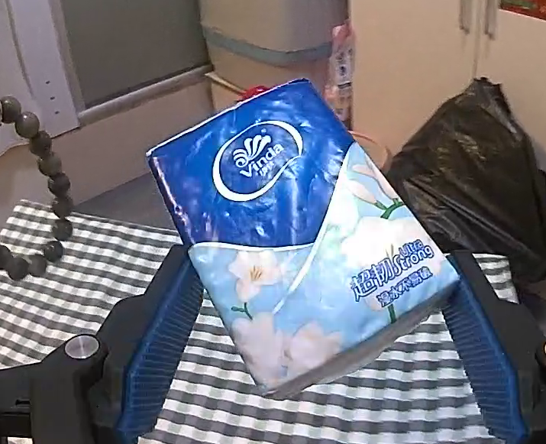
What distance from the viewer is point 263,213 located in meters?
0.112

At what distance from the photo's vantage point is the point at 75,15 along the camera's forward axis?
118.7 cm

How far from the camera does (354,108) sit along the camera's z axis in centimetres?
116.4

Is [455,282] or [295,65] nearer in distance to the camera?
[455,282]

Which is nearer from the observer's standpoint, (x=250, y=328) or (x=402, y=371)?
(x=250, y=328)

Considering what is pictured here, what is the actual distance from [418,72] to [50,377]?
995 mm

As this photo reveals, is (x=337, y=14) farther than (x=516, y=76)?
Yes

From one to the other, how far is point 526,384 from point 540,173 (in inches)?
30.38

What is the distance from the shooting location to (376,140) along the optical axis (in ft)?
3.782

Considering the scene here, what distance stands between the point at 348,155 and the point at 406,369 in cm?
28.0

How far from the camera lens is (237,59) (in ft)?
4.286

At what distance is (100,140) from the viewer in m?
1.420

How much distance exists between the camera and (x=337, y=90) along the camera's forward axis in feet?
3.772

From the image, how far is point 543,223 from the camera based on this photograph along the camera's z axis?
72.7 centimetres

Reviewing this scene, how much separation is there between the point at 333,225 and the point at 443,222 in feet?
2.573

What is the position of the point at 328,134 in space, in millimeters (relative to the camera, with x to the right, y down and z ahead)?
(14, -23, 120)

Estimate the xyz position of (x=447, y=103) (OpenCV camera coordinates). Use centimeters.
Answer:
(32.9, -21.8, 82.9)
